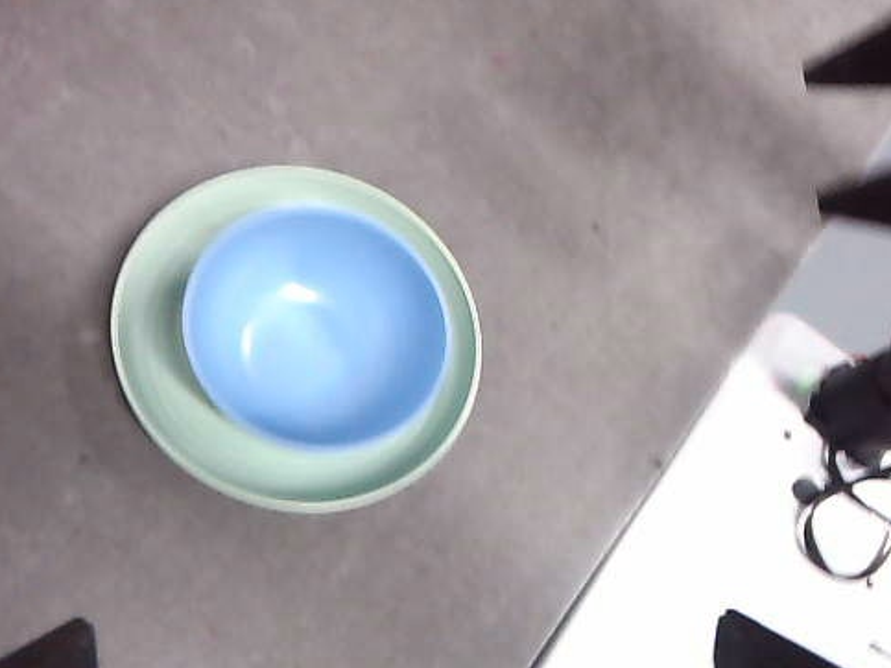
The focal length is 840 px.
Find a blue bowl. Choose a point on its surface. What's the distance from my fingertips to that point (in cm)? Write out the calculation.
Where the fingertips would meet: pixel (415, 637), depth: about 12.3 cm
Blue bowl: pixel (314, 323), depth: about 48.9 cm
Ahead = object depth - fingertip depth = 48.9 - 12.3 = 36.6 cm
Right of the fingertips: about -5.6 cm
Down from the fingertips: about -9.5 cm
Distance = sqrt(ahead^2 + right^2 + down^2) = sqrt(36.6^2 + (-5.6)^2 + (-9.5)^2) = 38.2 cm
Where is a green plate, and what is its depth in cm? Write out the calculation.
Location: (270, 473)
Edge pixels: (113, 339), (480, 339)
Apparent span = 480 - 113 = 367 px
Real span: about 20.6 cm
Distance from the camera = focal length * real span / apparent span = 840 * 20.6 / 367 = 47.1 cm
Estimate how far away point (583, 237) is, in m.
0.56
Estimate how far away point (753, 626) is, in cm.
11.3
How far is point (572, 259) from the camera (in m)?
0.55
